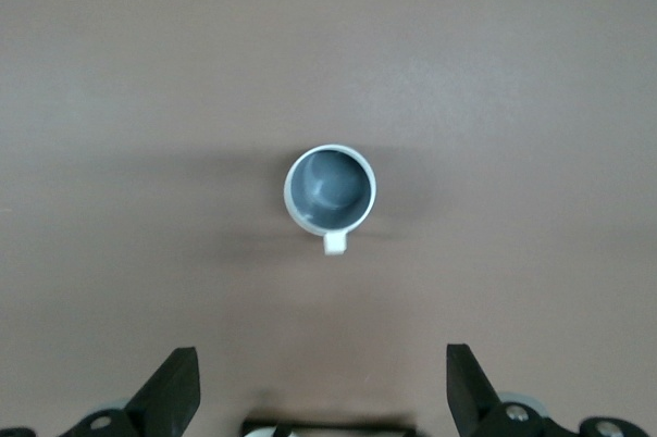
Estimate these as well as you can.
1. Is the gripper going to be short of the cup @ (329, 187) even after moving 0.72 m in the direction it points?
no
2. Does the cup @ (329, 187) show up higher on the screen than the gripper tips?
yes
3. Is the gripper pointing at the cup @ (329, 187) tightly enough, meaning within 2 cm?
no
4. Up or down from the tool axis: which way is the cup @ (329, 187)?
up
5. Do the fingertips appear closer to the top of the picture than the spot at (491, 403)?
yes
